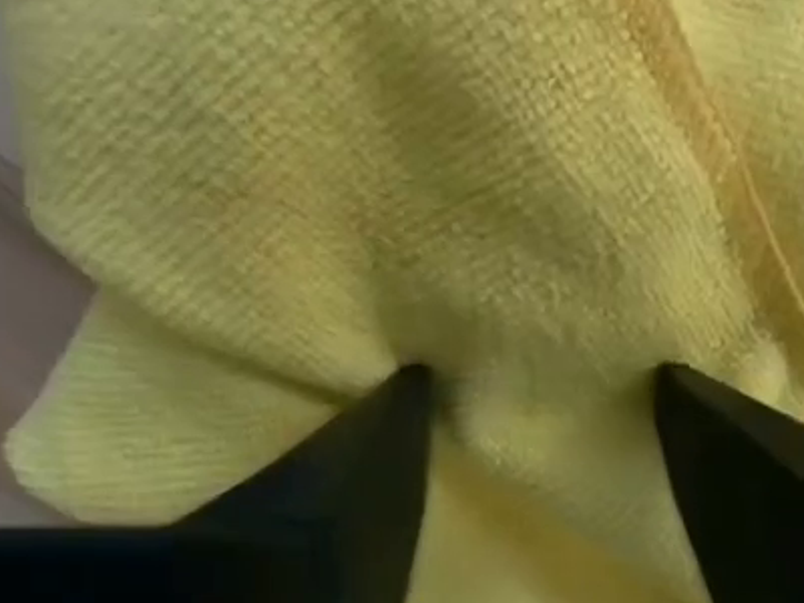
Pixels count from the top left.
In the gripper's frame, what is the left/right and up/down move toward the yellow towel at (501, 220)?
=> 0.009 metres to the left and 0.031 metres up
